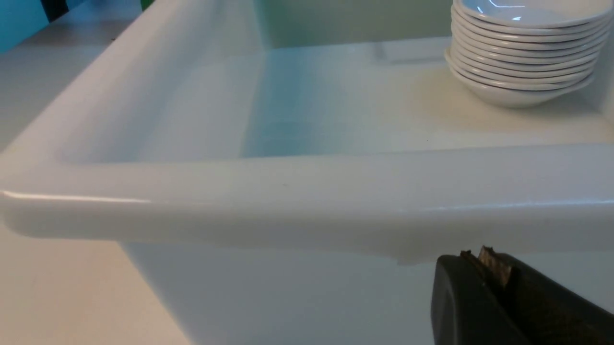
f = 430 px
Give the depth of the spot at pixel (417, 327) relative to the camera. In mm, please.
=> Looking through the camera, the spot at pixel (417, 327) is about 196 mm away.
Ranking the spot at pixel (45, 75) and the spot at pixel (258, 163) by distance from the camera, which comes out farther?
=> Out of the spot at pixel (45, 75) and the spot at pixel (258, 163), the one further from the camera is the spot at pixel (45, 75).
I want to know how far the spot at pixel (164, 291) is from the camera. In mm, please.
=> The spot at pixel (164, 291) has a depth from the camera of 203 mm.
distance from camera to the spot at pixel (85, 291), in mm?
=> The distance from the camera to the spot at pixel (85, 291) is 284 mm.
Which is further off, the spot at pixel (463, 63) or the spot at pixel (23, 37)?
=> Between the spot at pixel (463, 63) and the spot at pixel (23, 37), the greater distance from the camera belongs to the spot at pixel (23, 37).
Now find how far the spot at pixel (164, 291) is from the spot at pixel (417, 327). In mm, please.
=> The distance from the spot at pixel (417, 327) to the spot at pixel (164, 291) is 118 mm.
